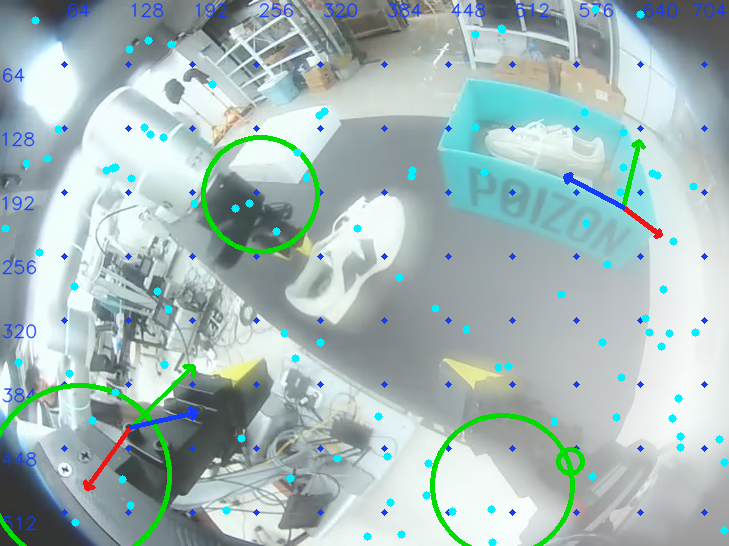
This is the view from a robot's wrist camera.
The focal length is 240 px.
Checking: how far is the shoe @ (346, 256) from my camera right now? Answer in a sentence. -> That's 16.5in.
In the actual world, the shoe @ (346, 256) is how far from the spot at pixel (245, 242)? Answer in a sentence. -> The distance is about 7.4in.
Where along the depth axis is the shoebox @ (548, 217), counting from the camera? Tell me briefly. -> Roughly 11.9in.
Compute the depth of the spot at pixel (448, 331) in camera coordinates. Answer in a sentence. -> The camera is 15.0in from the spot at pixel (448, 331).
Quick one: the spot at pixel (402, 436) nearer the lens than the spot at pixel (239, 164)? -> No
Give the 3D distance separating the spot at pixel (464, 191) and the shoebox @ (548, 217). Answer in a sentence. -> It comes to 6.5in.
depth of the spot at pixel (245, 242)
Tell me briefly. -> 11.0in from the camera.
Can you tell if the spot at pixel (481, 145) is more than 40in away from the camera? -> No
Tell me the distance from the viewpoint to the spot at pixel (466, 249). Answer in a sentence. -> It's 16.3in away.
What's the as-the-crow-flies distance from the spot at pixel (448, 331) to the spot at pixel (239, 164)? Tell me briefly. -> Roughly 33.5in in a straight line.
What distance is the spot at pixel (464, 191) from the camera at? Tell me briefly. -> Roughly 15.3in from the viewpoint.
